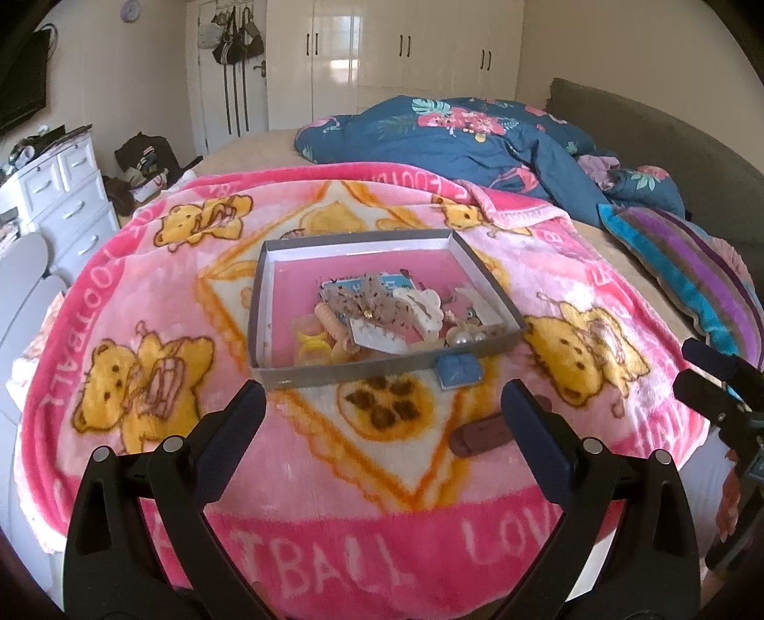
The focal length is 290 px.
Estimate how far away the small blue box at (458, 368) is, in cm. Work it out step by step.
Physical size ≈ 3.4 cm
Endpoints: (455, 353), (462, 387)
Size in the image = sqrt((462 - 455)^2 + (387 - 353)^2) = 35 px
Distance = focal length * physical size / size in the image = 290 * 3.4 / 35 = 28.2 cm
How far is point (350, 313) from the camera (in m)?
0.32
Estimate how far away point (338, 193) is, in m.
0.59
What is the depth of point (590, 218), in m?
0.64
